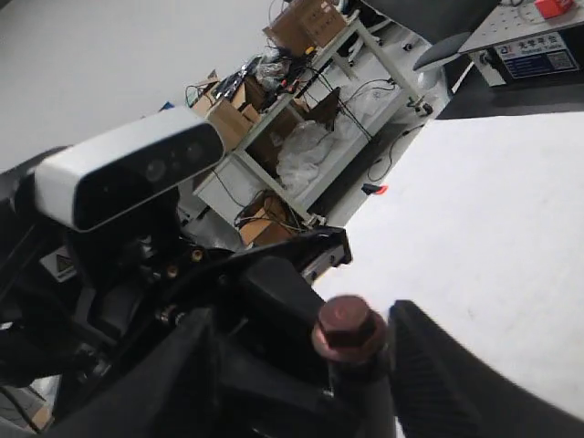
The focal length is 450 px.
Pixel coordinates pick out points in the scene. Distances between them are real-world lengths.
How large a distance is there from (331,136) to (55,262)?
7.630ft

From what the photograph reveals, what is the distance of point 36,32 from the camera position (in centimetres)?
284.6

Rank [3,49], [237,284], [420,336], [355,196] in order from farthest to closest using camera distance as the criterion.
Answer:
1. [3,49]
2. [355,196]
3. [237,284]
4. [420,336]

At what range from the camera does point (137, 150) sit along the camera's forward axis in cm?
17.3

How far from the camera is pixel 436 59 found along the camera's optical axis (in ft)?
3.698

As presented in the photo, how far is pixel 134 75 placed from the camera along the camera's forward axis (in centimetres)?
306.8

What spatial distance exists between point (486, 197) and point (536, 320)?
0.616 feet

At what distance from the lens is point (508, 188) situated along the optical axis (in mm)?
526

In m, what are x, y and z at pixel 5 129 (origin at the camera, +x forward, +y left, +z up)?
(2.902, 1.864, 0.454)

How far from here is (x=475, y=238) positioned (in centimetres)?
50.7

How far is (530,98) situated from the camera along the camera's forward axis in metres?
0.638

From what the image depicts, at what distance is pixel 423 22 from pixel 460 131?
2.357 ft

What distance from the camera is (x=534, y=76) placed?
0.670 metres

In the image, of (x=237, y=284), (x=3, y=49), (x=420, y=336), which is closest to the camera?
(x=420, y=336)

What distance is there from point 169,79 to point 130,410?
3293 mm

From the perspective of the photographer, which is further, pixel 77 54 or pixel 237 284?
pixel 77 54

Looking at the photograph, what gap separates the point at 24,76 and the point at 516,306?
10.669 ft

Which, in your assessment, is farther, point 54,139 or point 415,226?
point 54,139

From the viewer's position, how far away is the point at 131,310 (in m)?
0.194

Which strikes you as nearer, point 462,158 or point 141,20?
point 462,158

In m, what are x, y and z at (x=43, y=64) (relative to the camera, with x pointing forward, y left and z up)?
(2.892, 1.618, 0.867)

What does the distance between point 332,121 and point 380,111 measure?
1.042 feet

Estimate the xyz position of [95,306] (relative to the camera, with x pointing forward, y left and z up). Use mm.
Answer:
(198, 88, -47)
